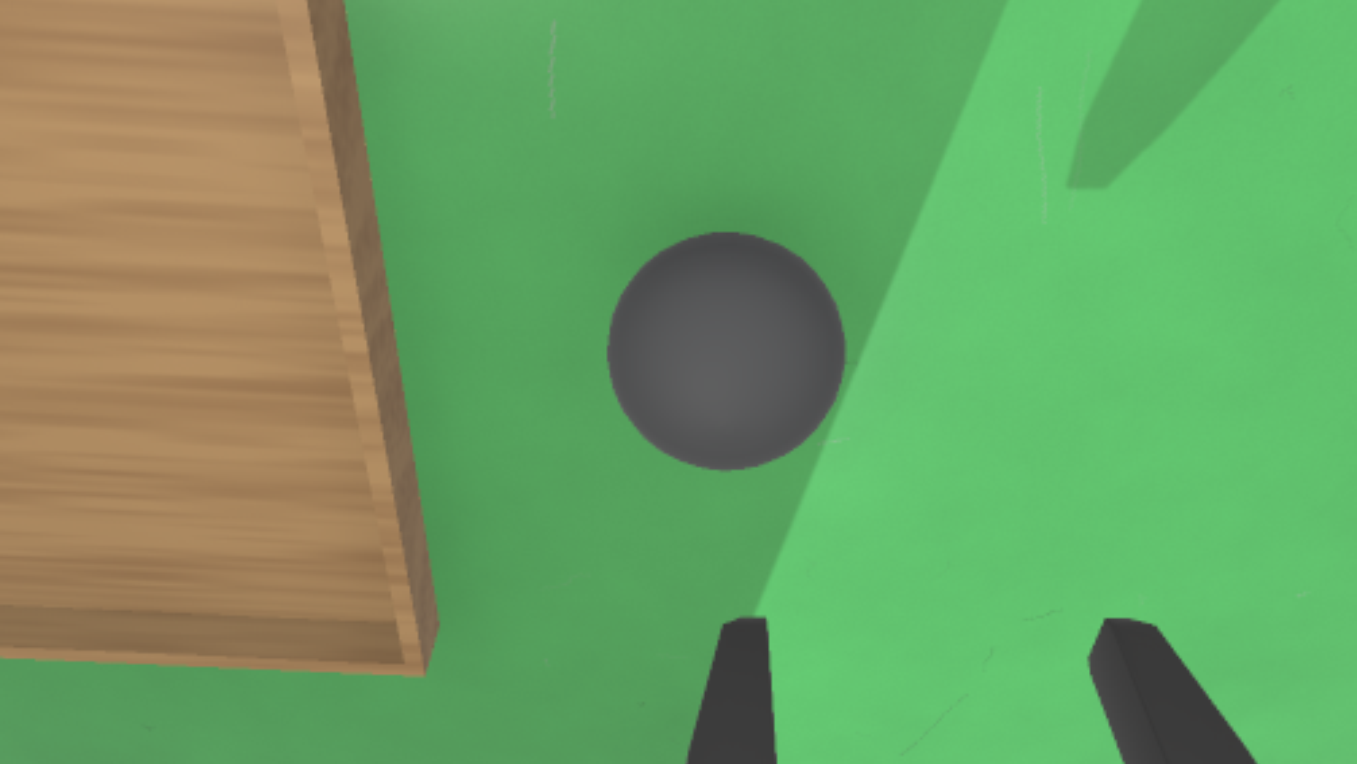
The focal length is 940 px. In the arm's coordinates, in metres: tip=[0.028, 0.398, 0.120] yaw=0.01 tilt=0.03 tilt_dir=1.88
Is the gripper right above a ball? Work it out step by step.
Ball: at (727, 352)
Going straight down, the gripper lands at: (866, 353)
Offset right in the image ≈ -0.028 m
Offset up in the image ≈ 0.026 m
Image right, in the arm's axes = (cos(yaw), sin(yaw)) = (cos(0.01), sin(0.01)) = (1.000, 0.010)
Image up, in the arm's axes = (-sin(yaw), cos(yaw)) = (-0.010, 1.000)
Move = offset right × image right + offset up × image up = -0.028 × (1.000, 0.010) + 0.026 × (-0.010, 1.000) = (-0.028, 0.026) m
Target = tip + move = (0.028, 0.398) + (-0.028, 0.026) = (0.000, 0.424) m
Distance to move = √((-0.028)² + 0.026²) = 0.038 m
Lined up (within 0.02 m)? 0.038 ≥ 0.02, so no
